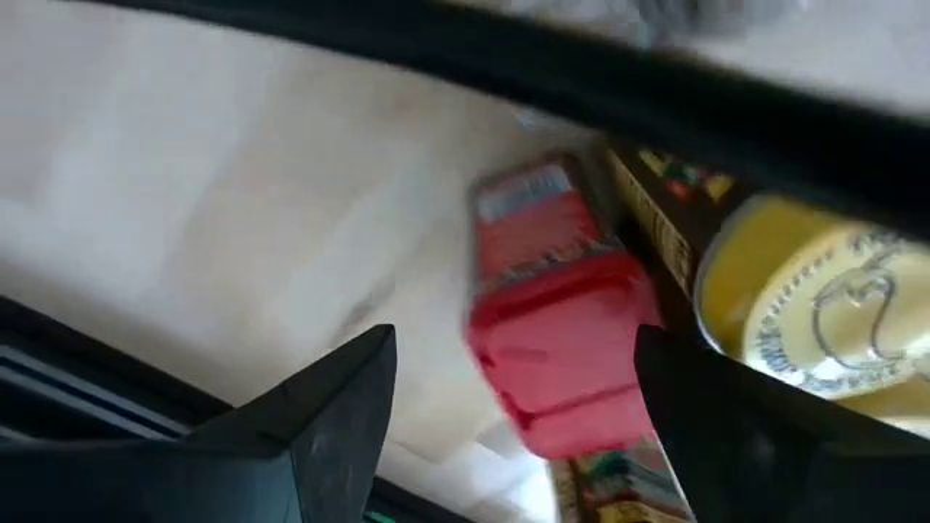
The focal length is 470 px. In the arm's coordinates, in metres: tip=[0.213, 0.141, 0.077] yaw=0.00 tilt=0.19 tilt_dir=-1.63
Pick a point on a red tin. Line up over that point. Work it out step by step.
Red tin: at (560, 327)
Spot straight below the gripper: (516, 324)
Gap right in the image ≈ 0.011 m
Gap up in the image ≈ 0.000 m
Image right, in the arm's axes = (cos(yaw), sin(yaw)) = (cos(0.00), sin(0.00)) = (1.000, 0.000)
Image up, in the arm's axes = (-sin(yaw), cos(yaw)) = (0.000, 1.000)
Move = gap right × image right + gap up × image up = 0.011 × (1.000, 0.000) + 0.000 × (0.000, 1.000) = (0.011, 0.000) m
New position = tip + move = (0.213, 0.141) + (0.011, 0.000) = (0.224, 0.141) m
Distance to move = √(0.011² + 0.000²) = 0.011 m
Already lined up (within 0.02 m)? 0.011 < 0.02, so yes
